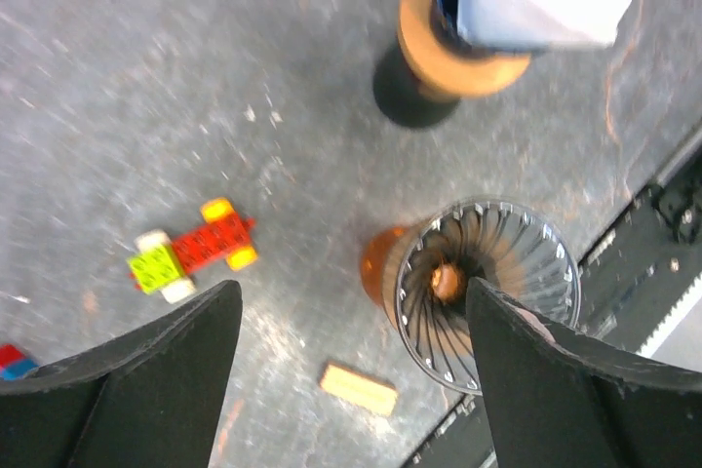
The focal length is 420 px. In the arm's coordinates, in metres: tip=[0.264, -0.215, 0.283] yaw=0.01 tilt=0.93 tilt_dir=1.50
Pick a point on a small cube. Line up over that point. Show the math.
Small cube: at (154, 265)
Spot straight below the gripper: (324, 265)
Error right in the picture: about -0.144 m
Error up in the picture: about 0.003 m
Picture right, in the arm's axes = (cos(yaw), sin(yaw)) = (cos(0.01), sin(0.01)) = (1.000, 0.010)
Picture up, in the arm's axes = (-sin(yaw), cos(yaw)) = (-0.010, 1.000)
Move = error right * picture right + error up * picture up = -0.144 * (1.000, 0.010) + 0.003 * (-0.010, 1.000) = (-0.144, 0.002) m
New position = tip + move = (0.264, -0.215) + (-0.144, 0.002) = (0.120, -0.213) m
Distance to move = sqrt((-0.144)^2 + 0.002^2) = 0.144 m
Lined up already (within 0.02 m)? 0.144 >= 0.02, so no
